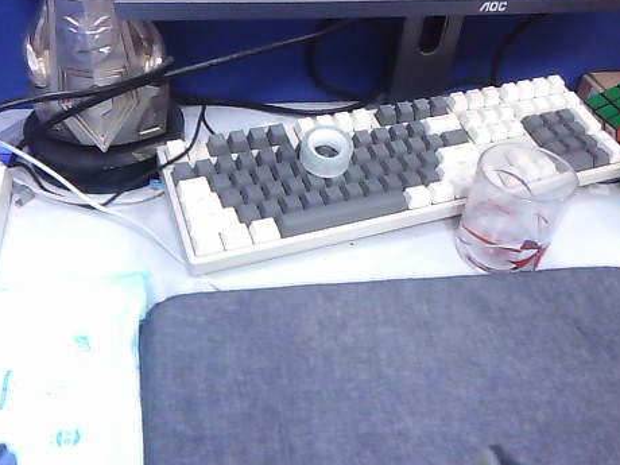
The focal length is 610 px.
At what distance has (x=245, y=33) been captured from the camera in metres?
0.635

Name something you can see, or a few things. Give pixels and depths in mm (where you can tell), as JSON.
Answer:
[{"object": "monitor", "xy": [495, 4], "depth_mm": 511}, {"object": "keyboard", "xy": [388, 159], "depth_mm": 559}, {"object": "glass cup", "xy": [512, 210]}]

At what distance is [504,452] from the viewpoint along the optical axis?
0.382 metres

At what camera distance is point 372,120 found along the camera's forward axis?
0.599 metres

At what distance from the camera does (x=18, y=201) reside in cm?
54.3

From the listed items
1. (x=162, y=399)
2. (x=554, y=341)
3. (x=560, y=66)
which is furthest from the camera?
(x=560, y=66)

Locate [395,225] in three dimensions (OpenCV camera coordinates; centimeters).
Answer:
(7.5, -0.6, 53.6)

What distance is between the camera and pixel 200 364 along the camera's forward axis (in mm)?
397

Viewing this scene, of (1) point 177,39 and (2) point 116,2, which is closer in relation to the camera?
(2) point 116,2

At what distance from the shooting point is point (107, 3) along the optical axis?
0.488 m

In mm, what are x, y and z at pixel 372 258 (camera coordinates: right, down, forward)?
(54, 22, 528)

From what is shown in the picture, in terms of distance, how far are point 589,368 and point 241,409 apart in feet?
0.794

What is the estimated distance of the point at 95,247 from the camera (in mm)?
511

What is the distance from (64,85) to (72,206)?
106mm

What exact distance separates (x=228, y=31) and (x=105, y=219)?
23.8 centimetres

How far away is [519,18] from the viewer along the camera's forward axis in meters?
0.670

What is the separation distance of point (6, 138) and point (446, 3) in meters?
0.432

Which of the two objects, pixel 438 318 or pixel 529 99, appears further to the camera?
pixel 529 99
